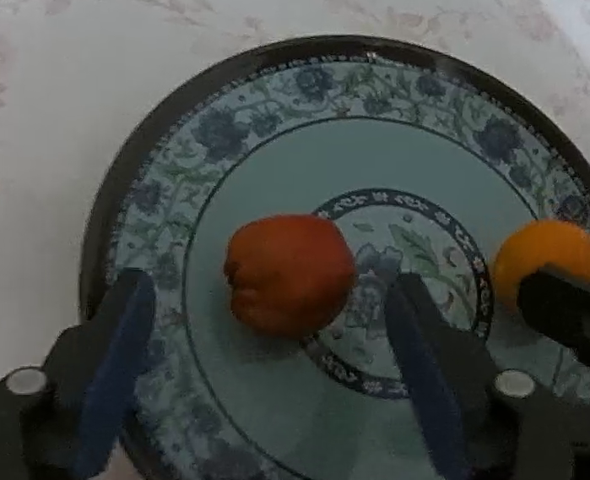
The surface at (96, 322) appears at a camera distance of 9.5 centimeters.
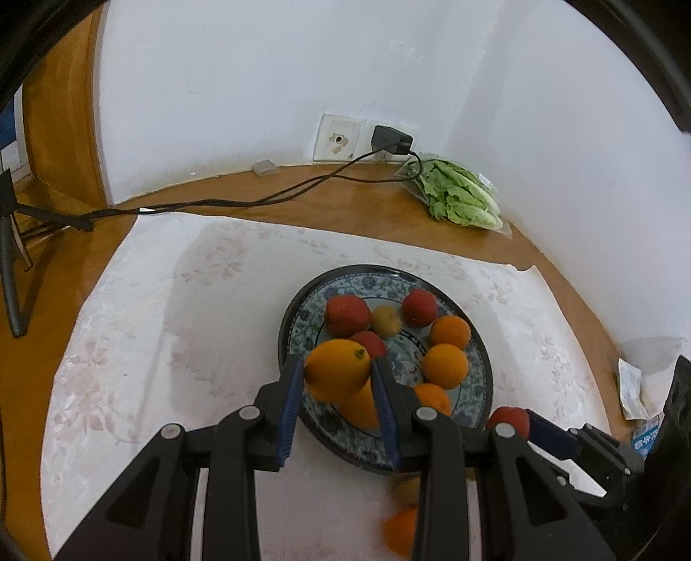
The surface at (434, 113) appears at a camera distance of 47.3 centimeters.
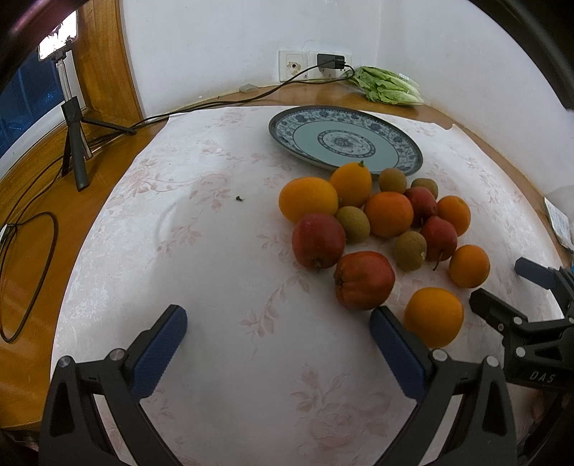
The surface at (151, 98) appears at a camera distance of 30.5 centimeters.
